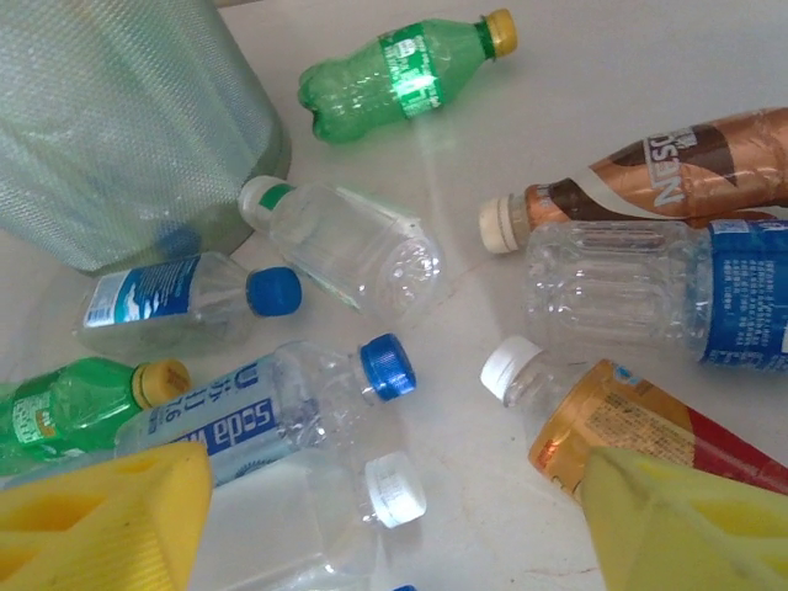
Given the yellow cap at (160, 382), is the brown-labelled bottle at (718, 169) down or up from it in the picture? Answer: up
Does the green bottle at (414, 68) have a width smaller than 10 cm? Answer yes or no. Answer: yes
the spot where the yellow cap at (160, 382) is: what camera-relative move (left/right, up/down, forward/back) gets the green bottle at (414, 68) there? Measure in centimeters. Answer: left by 15.2 cm, down by 20.8 cm, back by 4.7 cm
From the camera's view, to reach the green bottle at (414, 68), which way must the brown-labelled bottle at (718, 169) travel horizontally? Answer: left
